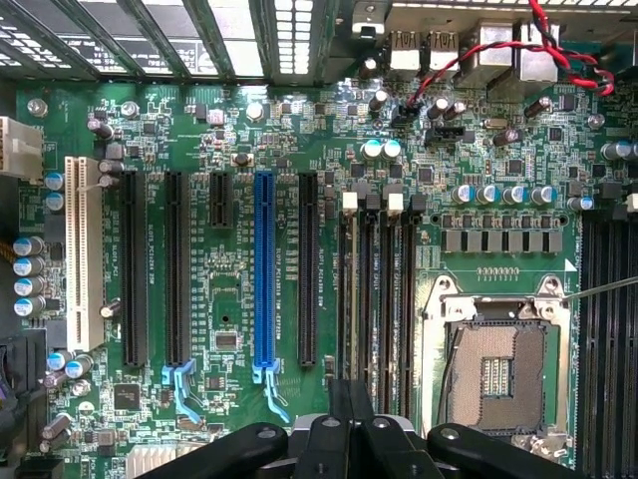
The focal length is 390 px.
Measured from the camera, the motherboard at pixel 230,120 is 18.9 cm away.
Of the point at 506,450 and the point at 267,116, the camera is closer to the point at 506,450.
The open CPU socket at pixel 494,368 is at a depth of 19.9 cm.
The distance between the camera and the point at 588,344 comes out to 19.9 cm.
